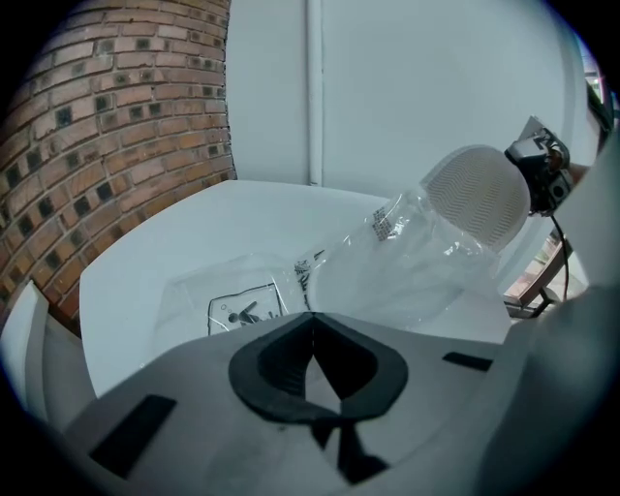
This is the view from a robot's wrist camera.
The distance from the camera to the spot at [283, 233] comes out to 23.3 centimetres.
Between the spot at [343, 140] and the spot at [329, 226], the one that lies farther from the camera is the spot at [343, 140].
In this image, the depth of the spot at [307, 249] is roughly 20.4 centimetres.
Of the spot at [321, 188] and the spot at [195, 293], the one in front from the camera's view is the spot at [195, 293].
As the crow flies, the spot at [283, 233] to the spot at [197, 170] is 50.8 centimetres.
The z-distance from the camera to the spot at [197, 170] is 43.4 centimetres.
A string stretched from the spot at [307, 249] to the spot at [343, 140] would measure 39.4 centimetres.
